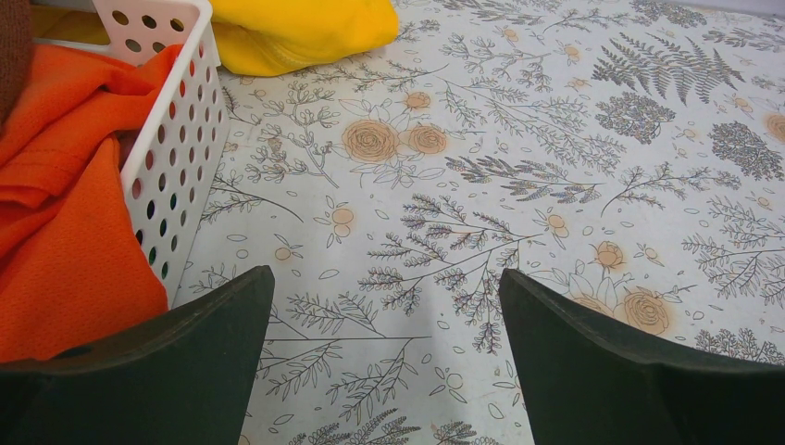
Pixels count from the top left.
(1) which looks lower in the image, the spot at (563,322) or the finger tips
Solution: the spot at (563,322)
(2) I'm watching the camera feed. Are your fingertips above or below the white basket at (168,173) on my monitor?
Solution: below
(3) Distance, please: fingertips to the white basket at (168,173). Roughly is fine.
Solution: 116 mm
